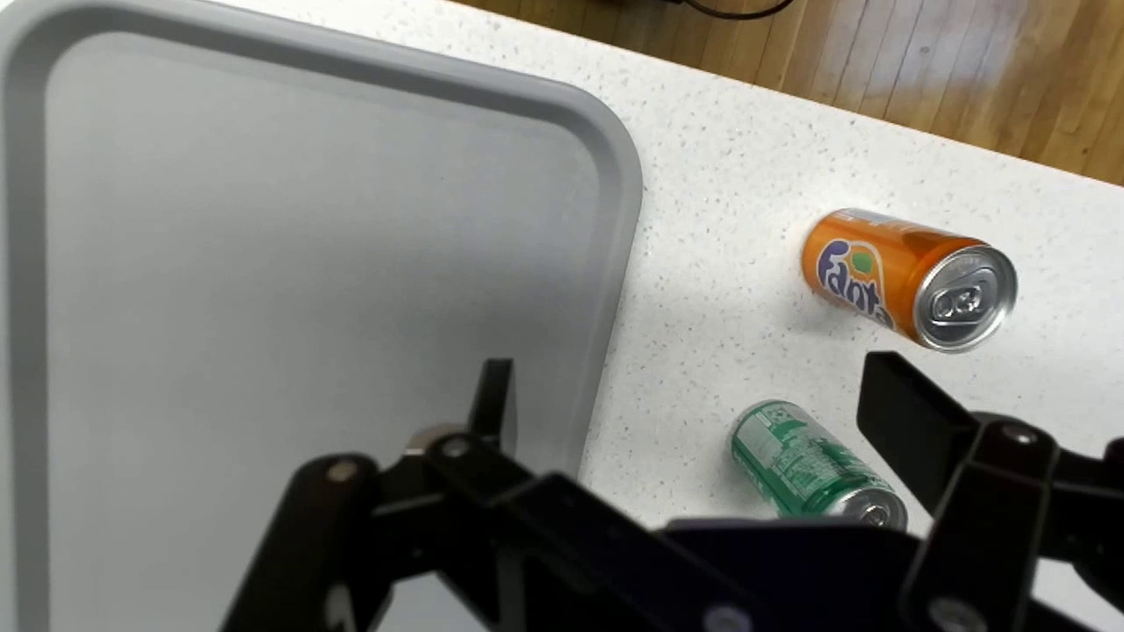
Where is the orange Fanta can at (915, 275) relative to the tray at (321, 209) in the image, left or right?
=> right
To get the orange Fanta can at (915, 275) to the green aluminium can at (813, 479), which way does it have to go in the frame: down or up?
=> down
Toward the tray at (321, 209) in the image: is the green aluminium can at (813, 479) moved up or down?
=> up
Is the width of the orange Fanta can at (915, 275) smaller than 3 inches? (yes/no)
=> Yes.
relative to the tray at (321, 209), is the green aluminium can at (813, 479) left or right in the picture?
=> right
